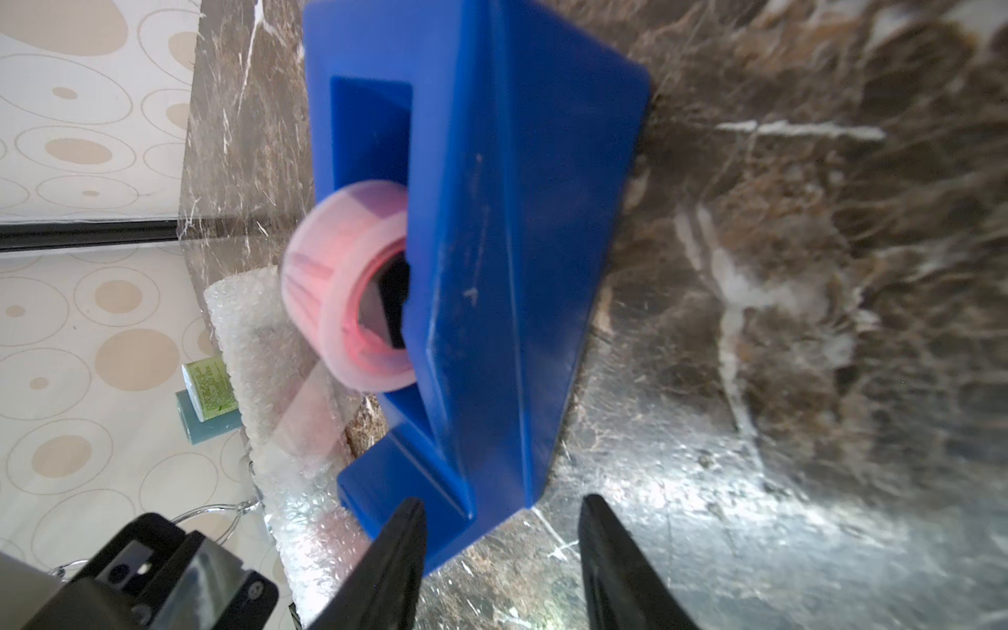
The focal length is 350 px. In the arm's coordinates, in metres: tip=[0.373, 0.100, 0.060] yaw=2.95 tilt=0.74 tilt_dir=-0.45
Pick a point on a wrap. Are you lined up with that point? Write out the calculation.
Wrap: pixel (257, 327)
Going straight down, the gripper lands at: (594, 429)
Error right in the picture ≈ -0.251 m
Error up in the picture ≈ -0.011 m, ignoring height (the point only appears above the landing spot because of the viewpoint)
Picture right, in the arm's axes = (cos(yaw), sin(yaw)) = (cos(2.95), sin(2.95)) = (-0.982, 0.190)
Picture up, in the arm's axes = (-sin(yaw), cos(yaw)) = (-0.190, -0.982)
Move = error right · picture right + error up · picture up = -0.251 · (-0.982, 0.190) + (-0.011) · (-0.190, -0.982) = (0.249, -0.037) m
Target = tip + move = (0.373, 0.100) + (0.249, -0.037) = (0.622, 0.063) m
Distance to move = √(0.249² + (-0.037)²) = 0.252 m
Lined up (within 0.02 m)? 0.252 ≥ 0.02, so no
